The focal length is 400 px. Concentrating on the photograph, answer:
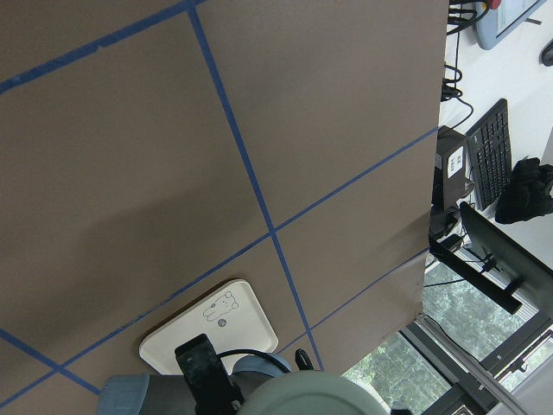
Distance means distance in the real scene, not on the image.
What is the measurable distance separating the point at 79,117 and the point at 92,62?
0.060m

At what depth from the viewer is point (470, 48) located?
34.08 inches

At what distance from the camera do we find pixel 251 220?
0.659m

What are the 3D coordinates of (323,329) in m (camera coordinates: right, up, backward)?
(0.121, -0.310, -1.031)

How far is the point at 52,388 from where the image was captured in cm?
63.5

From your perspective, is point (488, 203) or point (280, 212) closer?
point (280, 212)

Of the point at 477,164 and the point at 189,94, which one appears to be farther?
the point at 477,164

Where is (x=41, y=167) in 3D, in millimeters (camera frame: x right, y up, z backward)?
(-256, 46, -436)

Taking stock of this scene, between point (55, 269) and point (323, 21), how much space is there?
0.472 metres

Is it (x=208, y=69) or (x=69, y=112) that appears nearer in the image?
(x=69, y=112)

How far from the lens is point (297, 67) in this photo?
0.540m

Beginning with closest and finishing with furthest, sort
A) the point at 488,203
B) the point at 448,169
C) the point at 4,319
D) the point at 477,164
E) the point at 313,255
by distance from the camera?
the point at 4,319 → the point at 313,255 → the point at 448,169 → the point at 477,164 → the point at 488,203

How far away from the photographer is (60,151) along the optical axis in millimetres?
437

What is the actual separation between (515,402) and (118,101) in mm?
1347

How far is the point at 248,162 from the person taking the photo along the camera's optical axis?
58.6 cm

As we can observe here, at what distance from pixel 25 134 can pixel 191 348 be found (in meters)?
0.281

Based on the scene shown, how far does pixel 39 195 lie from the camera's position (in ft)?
1.482

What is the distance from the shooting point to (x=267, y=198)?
0.650 m

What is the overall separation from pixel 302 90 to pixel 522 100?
0.863 meters

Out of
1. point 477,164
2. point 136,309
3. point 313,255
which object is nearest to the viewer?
point 136,309

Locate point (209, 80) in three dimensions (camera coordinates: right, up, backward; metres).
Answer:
(-0.081, 0.155, -0.483)

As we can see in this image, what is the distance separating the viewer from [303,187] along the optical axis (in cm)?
68.1

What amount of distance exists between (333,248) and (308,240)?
0.287 feet
